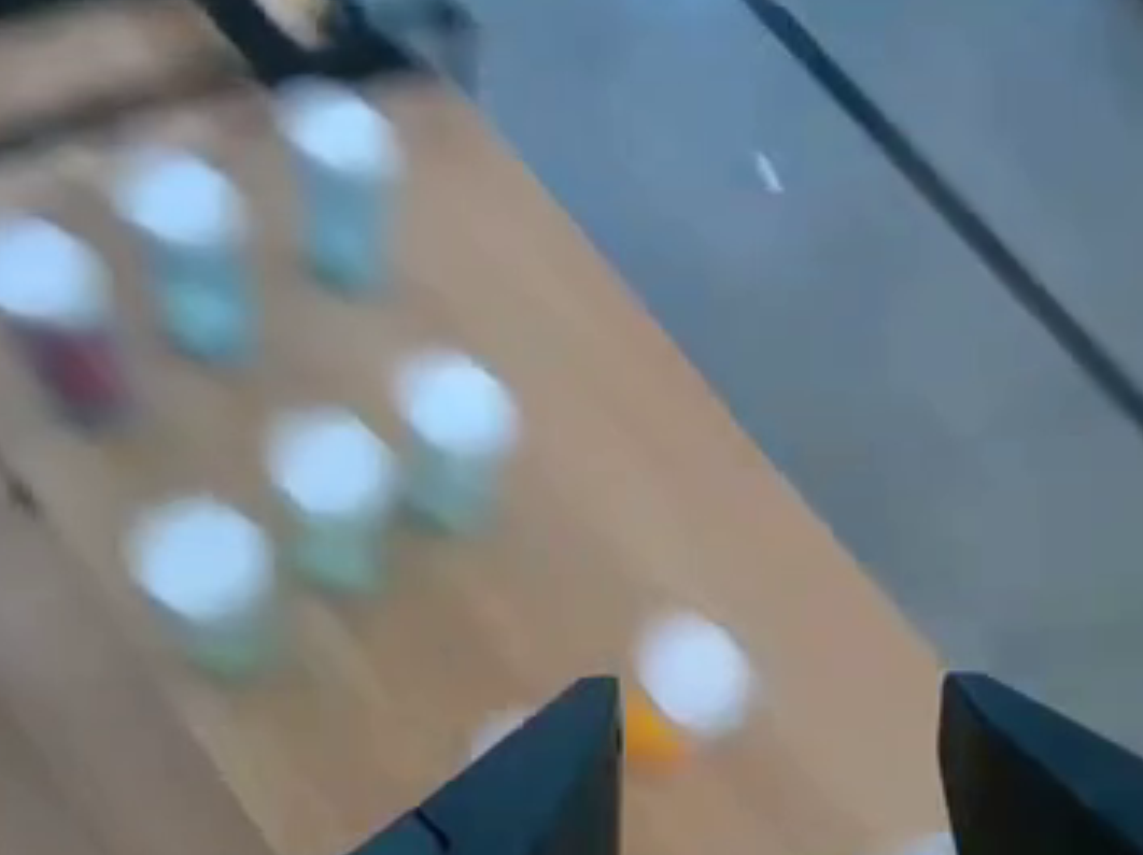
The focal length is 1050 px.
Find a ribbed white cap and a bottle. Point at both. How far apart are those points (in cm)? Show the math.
Ribbed white cap: pixel (27, 266), depth ≈ 25.0 cm
Bottle: pixel (179, 201), depth ≈ 27.0 cm
Difference across the image ≈ 3.5 cm
Depth difference = 27.0 − 25.0 = 2.0 cm
Straight-line distance = √(difference across the image² + depth difference²) = √(3.5² + 2.0²) = 4.0 cm
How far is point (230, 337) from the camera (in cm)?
31.6
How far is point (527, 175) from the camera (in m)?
0.38
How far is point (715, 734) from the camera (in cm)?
31.5
